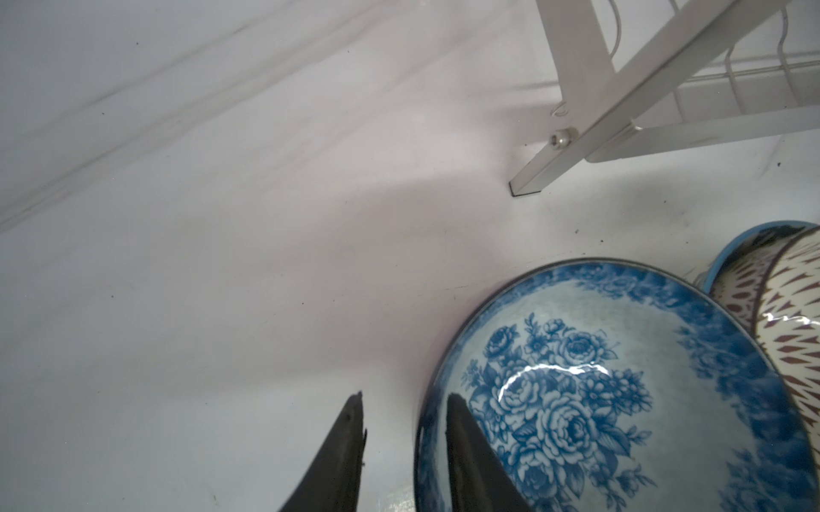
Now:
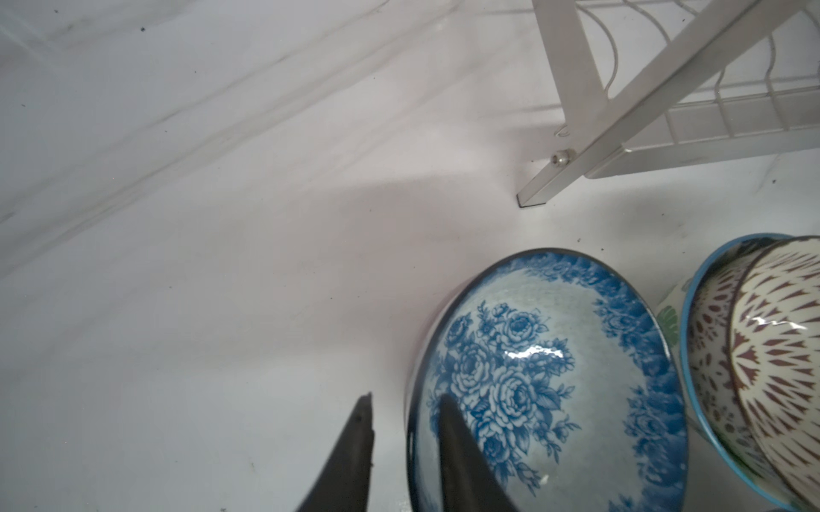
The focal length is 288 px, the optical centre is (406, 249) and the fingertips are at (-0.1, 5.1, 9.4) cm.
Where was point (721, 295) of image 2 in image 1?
[742, 293]
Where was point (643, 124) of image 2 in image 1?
[653, 100]
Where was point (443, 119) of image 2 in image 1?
[427, 99]
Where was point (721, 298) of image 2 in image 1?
[743, 296]
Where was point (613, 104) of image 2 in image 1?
[619, 78]
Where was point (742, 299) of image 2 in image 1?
[765, 298]
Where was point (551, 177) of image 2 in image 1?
[548, 161]
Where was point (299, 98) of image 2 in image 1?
[262, 74]
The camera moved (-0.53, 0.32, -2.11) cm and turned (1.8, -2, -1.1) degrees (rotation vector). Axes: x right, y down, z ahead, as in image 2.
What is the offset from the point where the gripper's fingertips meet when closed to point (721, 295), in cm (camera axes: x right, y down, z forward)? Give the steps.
In image 1: (742, 293)
Lens distortion: small
With the camera's turn undone = (742, 293) rotated by (-1.8, 2, 1.1) degrees = (768, 311)
Disparity in x = 768 - 721 = 47 px
Pixels from centre = 768 - 406 = 362 px
Depth = (focal length * move right - pixels from centre * move ahead) / disparity = (288 * (-0.53) - 362 * (-2.11)) / 47 = (-152.64 - (-763.82)) / 47 = 611.18 / 47 = 13.0 cm
Right of the camera = (x - centre x) * depth / focal length = (721 - 406) * 13.0 / 288 = 14.2 cm
Down from the camera = (y - centre y) * depth / focal length = (295 - 249) * 13.0 / 288 = 2.1 cm
From the fingertips = (right, down, depth) - fingertips = (14.2, 2.1, 13.0) - (-0.1, 5.1, 9.4) = (14.3, -3.0, 3.6) cm
Between the fingers? no
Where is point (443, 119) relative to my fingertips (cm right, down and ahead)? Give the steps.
In image 1: (427, 99)
Lens distortion: small
With the camera's turn undone = (427, 99) rotated by (-1.8, 2, 1.1) degrees = (439, 110)
Disparity in y = 110 - 119 = -9 px, too small to triangulate
Estimated depth ≈ 21.6 cm
Right of the camera ≈ 2.8 cm
Down from the camera ≈ -9.1 cm
From the fingertips = (right, down, depth) - fingertips = (2.8, -9.1, 21.6) - (-0.1, 5.1, 9.4) = (2.9, -14.2, 12.2) cm
Between the fingers? no
